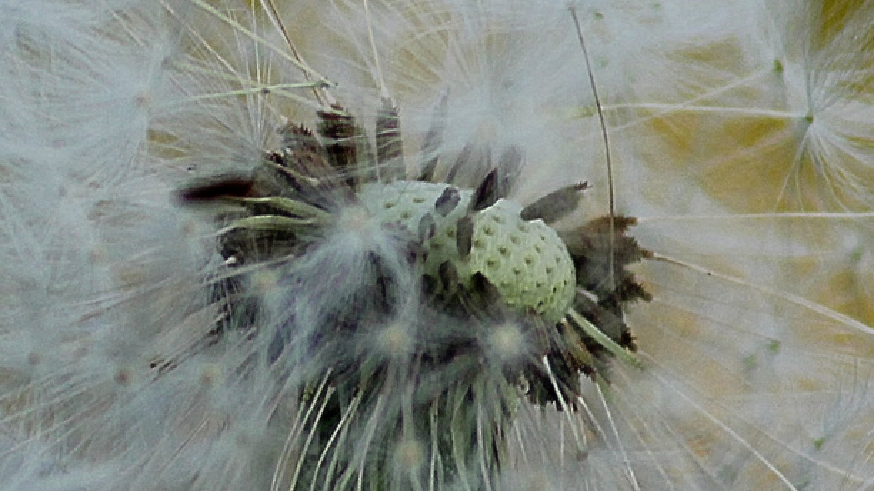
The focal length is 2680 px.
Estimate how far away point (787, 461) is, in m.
0.09
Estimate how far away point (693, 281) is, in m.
0.09
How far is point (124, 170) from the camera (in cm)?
8.5
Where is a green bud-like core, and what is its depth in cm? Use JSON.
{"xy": [493, 244], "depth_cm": 7.9}
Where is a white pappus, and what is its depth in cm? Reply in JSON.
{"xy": [383, 274], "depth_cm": 8.0}
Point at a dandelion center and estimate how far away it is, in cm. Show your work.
Pixel: (420, 266)
Opposite edges: (183, 196), (646, 299)
Size in pixels = √((646 - 183)² + (299 - 196)²) = 474 px
Actual size ≈ 1.4 cm
Distance = focal length · actual size / size in pixels = 2680 · 1.4 / 474 = 7.9 cm
